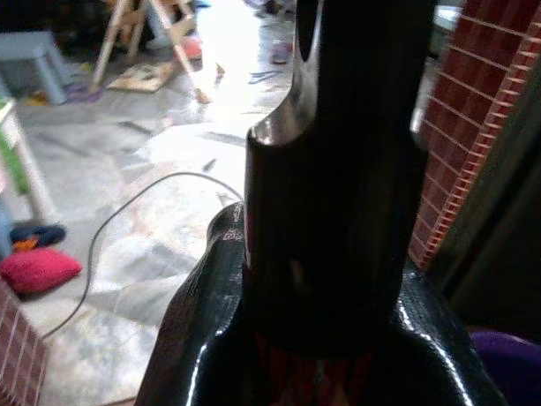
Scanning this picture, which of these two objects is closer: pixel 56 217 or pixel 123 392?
pixel 123 392

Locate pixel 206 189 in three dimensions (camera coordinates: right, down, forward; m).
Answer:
(-0.234, -0.049, 1.301)

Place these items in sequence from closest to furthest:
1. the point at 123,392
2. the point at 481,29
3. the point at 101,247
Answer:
1. the point at 481,29
2. the point at 123,392
3. the point at 101,247

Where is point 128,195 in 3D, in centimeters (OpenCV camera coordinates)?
(-49.8, -2.6, 125.4)

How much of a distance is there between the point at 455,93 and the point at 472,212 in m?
0.249

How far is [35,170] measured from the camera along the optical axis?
103.1 centimetres

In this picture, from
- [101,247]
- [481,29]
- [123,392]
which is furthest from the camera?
[101,247]

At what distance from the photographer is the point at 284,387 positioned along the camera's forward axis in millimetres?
62

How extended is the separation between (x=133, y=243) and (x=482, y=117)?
0.960 meters

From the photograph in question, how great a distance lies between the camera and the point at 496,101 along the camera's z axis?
596 millimetres

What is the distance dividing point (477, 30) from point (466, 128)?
16.8 centimetres

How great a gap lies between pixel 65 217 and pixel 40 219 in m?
0.078

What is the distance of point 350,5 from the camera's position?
1.95 inches

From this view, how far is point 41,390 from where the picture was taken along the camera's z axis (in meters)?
0.768

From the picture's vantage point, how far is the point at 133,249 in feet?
3.526

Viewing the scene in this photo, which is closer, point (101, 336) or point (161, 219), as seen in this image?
point (101, 336)

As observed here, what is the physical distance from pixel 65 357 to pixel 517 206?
41.24 inches

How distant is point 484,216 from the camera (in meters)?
0.760

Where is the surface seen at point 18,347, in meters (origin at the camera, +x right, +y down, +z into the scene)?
(-0.500, 0.287, 0.711)

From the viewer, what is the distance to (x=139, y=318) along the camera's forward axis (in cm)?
90.9

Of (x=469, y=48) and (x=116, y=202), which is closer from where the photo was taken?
(x=469, y=48)

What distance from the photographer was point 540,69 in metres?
0.560

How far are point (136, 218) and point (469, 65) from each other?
1.005 metres
